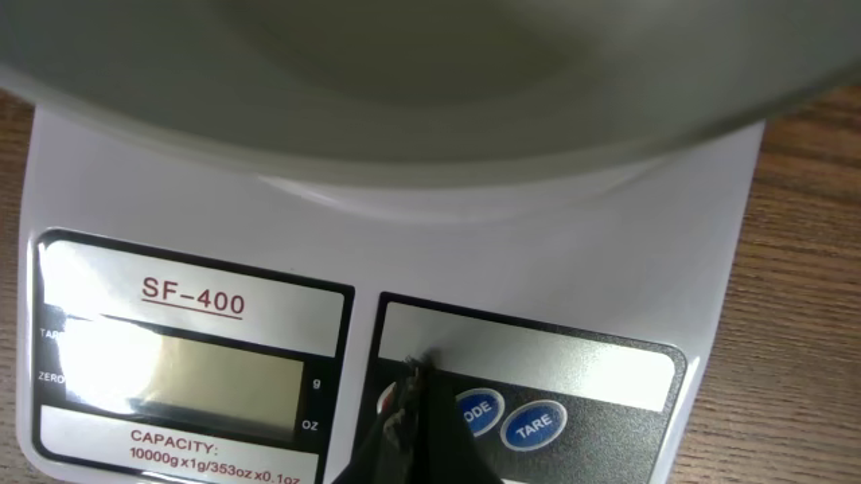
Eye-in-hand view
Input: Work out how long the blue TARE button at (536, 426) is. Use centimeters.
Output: 1.6 cm
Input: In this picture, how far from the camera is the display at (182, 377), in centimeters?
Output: 9.9 cm
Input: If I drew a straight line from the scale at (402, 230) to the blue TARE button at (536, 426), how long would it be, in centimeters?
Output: 5.4 cm
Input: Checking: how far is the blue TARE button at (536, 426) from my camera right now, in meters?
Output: 0.099 m
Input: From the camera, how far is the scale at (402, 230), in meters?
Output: 0.093 m
